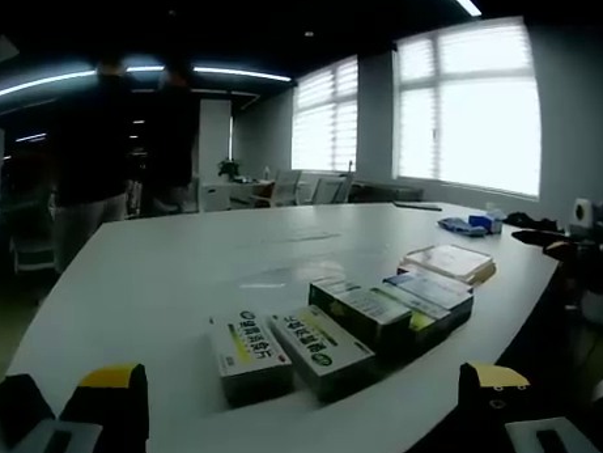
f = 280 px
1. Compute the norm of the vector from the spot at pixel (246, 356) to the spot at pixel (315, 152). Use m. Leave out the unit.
4.8
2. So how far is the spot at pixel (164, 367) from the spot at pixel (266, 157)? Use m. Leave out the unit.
6.4
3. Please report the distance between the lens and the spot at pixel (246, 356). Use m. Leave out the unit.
0.2
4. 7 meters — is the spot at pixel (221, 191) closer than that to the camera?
yes
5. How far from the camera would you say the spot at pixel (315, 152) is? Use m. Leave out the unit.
4.8
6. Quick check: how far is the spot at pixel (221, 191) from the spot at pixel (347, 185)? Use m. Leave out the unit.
2.2
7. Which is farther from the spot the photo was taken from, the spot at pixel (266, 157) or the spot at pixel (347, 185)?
spot at pixel (266, 157)
